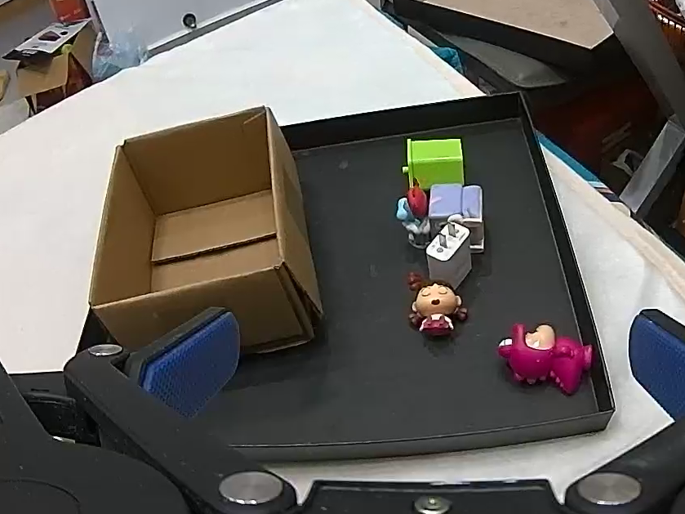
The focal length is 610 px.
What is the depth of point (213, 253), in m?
0.497
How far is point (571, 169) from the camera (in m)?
0.536
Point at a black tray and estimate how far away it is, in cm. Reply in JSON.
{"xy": [375, 388], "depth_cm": 40.4}
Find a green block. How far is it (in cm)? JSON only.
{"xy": [430, 159], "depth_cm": 50.1}
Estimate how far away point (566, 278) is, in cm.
45.4
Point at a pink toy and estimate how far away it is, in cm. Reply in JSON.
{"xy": [535, 355], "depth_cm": 38.2}
